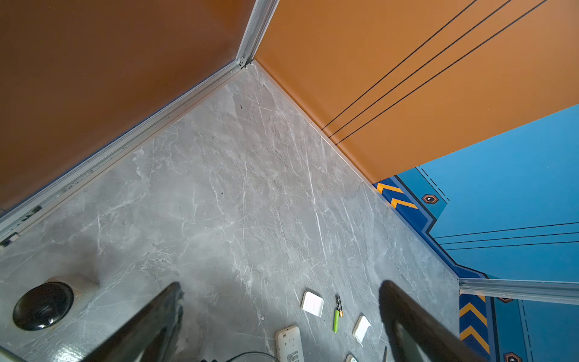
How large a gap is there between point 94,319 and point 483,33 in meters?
0.818

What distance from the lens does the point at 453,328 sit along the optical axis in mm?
713

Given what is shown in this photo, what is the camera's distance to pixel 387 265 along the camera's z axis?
649 millimetres

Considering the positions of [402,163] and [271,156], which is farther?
[402,163]

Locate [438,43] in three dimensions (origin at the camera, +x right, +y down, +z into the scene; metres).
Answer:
(0.332, -0.266, 0.430)

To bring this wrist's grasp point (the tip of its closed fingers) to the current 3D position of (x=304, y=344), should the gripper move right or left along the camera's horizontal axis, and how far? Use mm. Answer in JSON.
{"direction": "right", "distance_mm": 51}

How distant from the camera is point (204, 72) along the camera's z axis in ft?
1.727

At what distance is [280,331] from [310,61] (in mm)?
645

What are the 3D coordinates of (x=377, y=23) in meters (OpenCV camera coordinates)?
(0.217, -0.326, 0.458)

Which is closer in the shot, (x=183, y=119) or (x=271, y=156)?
(x=183, y=119)

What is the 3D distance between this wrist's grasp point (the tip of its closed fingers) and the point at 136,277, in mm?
368

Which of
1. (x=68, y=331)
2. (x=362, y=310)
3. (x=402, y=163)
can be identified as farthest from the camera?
(x=402, y=163)

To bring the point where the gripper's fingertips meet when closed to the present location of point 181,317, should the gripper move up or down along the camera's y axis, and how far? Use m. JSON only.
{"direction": "down", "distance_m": 0.180}

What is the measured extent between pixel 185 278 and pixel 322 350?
1.126ft

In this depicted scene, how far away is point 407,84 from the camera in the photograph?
508 mm

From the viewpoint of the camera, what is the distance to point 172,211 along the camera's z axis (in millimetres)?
401

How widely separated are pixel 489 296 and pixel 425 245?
1.016ft

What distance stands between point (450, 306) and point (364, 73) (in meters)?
0.839

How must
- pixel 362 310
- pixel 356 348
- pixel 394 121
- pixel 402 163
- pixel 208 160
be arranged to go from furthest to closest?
pixel 402 163, pixel 394 121, pixel 362 310, pixel 356 348, pixel 208 160

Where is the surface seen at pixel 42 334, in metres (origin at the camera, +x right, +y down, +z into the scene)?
(-0.331, 0.203, 0.279)

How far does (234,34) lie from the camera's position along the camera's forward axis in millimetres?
537

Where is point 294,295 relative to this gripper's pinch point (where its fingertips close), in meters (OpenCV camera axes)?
(0.030, 0.204, 0.375)

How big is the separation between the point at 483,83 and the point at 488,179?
10.56 inches

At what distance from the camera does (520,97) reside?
0.424 metres

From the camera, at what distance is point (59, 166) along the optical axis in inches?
13.50

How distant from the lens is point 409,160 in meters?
0.637

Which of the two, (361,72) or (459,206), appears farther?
(459,206)
